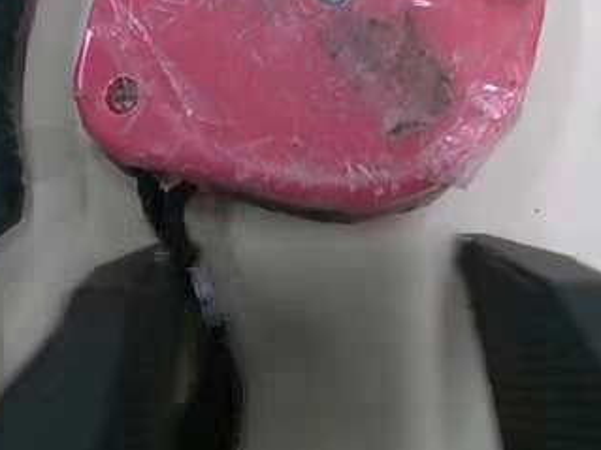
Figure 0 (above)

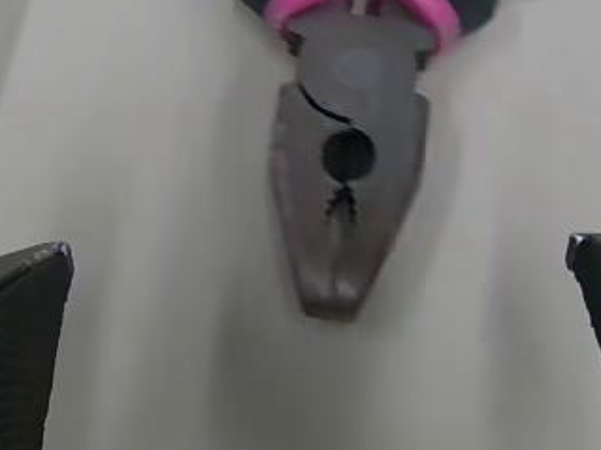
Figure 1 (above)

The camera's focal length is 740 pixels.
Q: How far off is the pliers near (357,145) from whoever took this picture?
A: roughly 133 millimeters
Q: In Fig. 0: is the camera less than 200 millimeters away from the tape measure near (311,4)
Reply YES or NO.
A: YES
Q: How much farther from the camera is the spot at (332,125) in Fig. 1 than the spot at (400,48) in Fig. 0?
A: 38 millimeters
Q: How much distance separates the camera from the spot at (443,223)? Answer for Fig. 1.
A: roughly 139 millimeters
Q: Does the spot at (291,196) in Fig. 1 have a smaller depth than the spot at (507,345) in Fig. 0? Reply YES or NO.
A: NO
